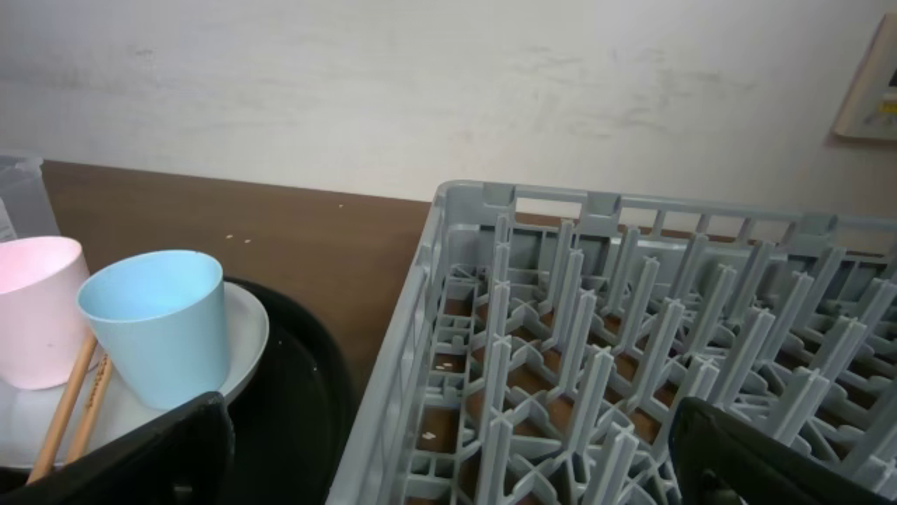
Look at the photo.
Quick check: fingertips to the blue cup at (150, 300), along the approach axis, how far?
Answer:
About 0.191 m.
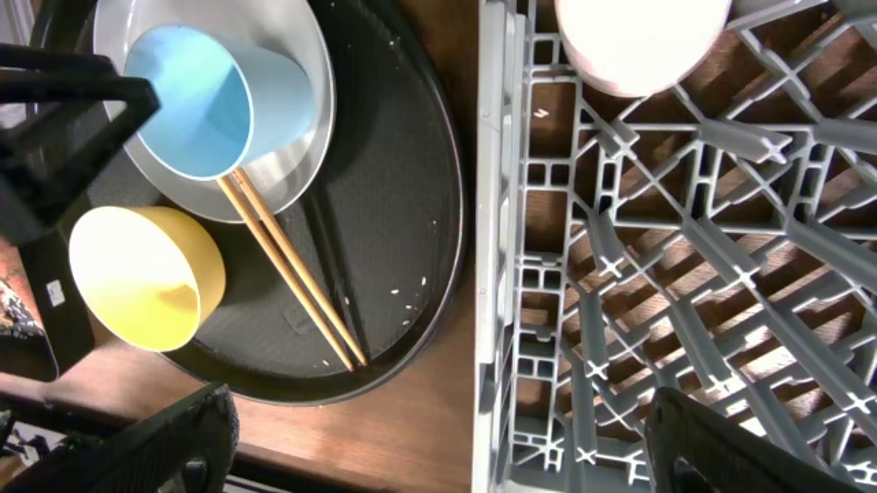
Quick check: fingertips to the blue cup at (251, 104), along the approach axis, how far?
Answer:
About 0.156 m.
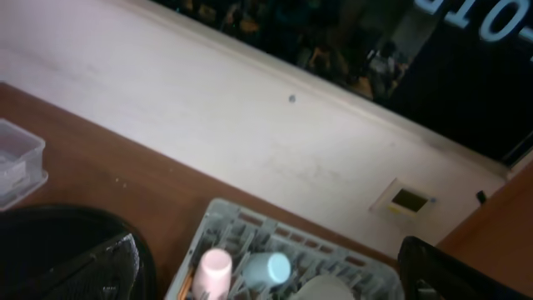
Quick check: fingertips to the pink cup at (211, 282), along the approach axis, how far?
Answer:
About 0.267 m.
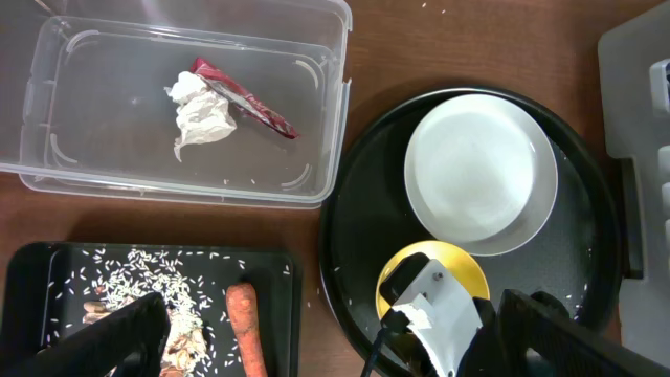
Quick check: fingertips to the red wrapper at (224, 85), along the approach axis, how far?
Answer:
About 0.292 m.
